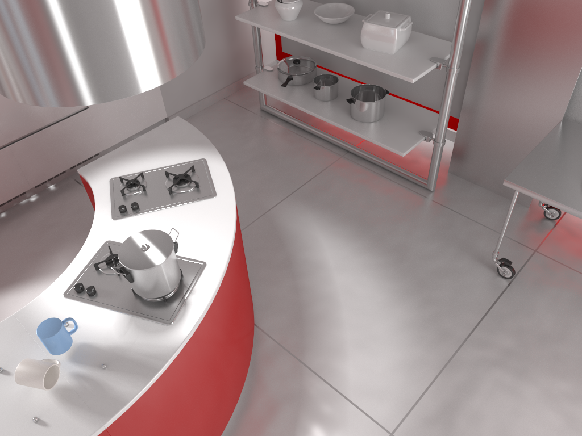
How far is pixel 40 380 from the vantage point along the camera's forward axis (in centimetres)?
151

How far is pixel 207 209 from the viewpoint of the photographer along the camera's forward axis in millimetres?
2159

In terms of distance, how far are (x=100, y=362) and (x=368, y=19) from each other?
2409mm

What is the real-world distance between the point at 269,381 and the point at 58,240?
5.79 ft

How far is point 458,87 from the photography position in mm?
3292

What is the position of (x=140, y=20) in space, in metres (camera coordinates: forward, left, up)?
(1.26, 0.37, 0.49)

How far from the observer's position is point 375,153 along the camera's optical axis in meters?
3.84

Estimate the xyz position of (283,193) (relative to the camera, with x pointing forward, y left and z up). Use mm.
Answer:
(3561, 54, 175)

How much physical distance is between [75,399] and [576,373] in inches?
89.4

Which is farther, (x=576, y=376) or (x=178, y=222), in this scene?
(x=576, y=376)

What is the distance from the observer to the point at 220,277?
1.88m

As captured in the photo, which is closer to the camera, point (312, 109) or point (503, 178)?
point (503, 178)

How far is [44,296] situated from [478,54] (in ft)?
8.67

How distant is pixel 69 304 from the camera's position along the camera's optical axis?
183 centimetres

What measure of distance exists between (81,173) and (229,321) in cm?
103

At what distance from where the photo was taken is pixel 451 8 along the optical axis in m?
3.04

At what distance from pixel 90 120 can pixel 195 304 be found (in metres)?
2.42

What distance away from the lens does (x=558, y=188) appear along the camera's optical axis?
8.03 ft

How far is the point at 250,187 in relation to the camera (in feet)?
11.9

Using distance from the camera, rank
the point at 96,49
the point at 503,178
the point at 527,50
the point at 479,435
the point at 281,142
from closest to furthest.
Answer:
the point at 96,49 → the point at 479,435 → the point at 527,50 → the point at 503,178 → the point at 281,142

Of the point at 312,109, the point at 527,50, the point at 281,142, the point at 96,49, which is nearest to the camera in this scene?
the point at 96,49

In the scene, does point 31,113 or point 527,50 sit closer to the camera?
point 527,50

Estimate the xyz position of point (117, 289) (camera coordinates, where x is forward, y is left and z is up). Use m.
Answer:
(1.86, 0.64, -0.26)
